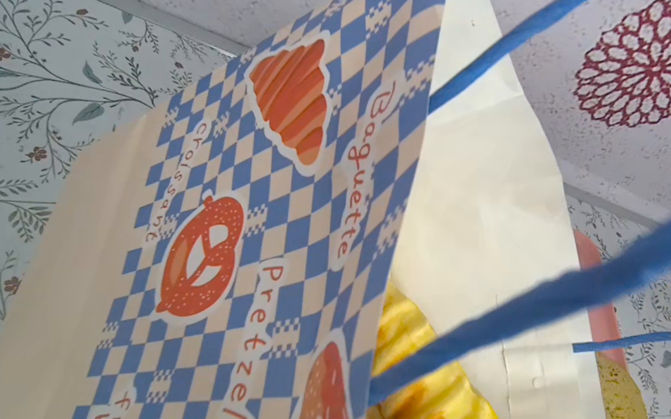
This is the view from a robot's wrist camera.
Q: distance between the point at (284, 86) and the point at (151, 258)?
A: 0.09 metres
B: 0.18 metres
C: 0.04 metres
-> A
distance from camera to the point at (329, 133)?
A: 0.04 metres
B: 0.08 metres
C: 0.02 metres
D: 0.17 metres
-> D
Is the point at (384, 235) farther from the camera than the point at (360, 36)?
A: No
B: Yes
-> A
From the camera's point of view, which is nearer: the point at (263, 322) or the point at (334, 398)?
A: the point at (263, 322)
B: the point at (334, 398)
-> B
How far away does the point at (284, 86) sit from the point where this was shot?
A: 0.20 metres
B: 0.09 metres
-> A
From where this photo was taken, how far away is the point at (151, 258)?
A: 0.40 metres
B: 0.75 metres
C: 0.21 metres
D: 0.11 metres
-> C
